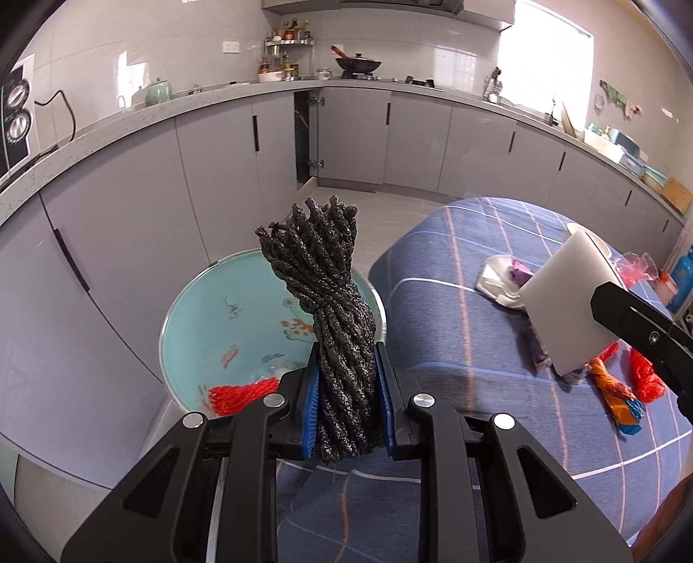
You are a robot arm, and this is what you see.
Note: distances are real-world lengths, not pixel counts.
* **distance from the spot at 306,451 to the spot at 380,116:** 175 cm.
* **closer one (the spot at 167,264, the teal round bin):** The teal round bin.
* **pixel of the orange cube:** Orange cube not found.
